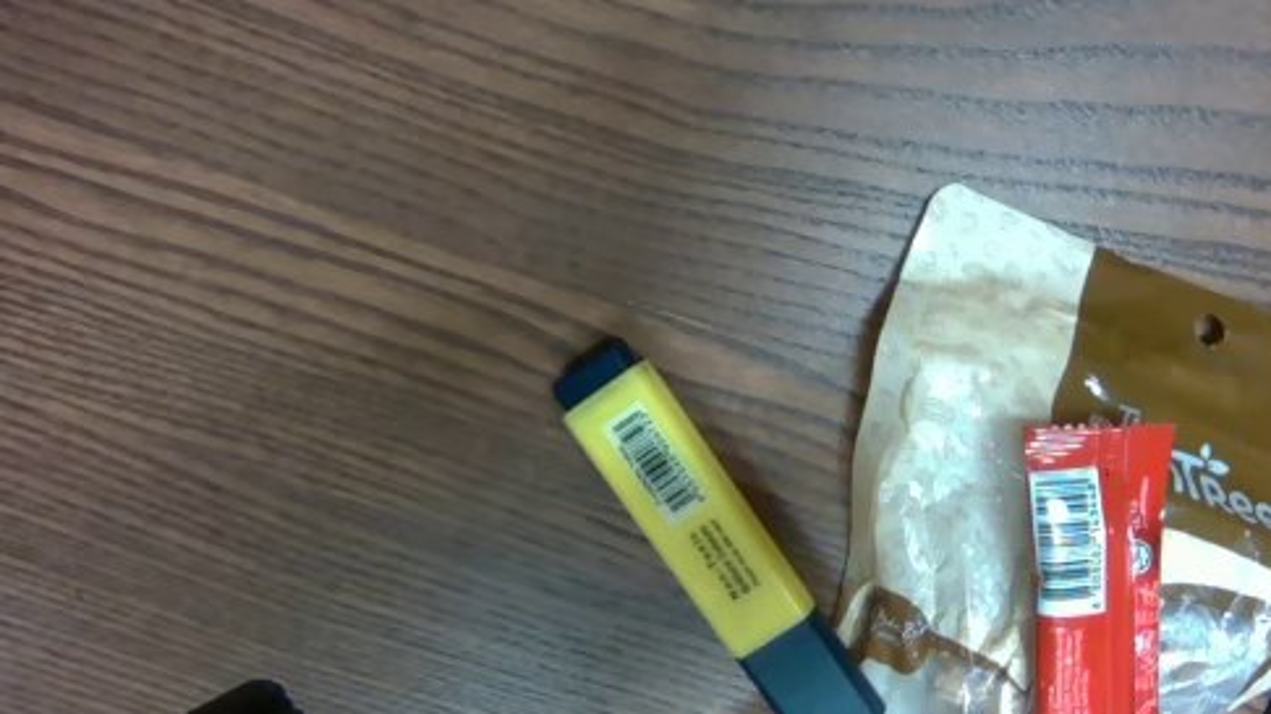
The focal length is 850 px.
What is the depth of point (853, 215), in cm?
21.1
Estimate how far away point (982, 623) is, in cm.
20.1
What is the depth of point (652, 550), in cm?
22.7
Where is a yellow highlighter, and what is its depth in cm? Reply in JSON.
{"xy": [628, 425], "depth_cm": 20.4}
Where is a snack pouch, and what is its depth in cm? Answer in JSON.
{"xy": [1042, 333], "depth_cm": 20.2}
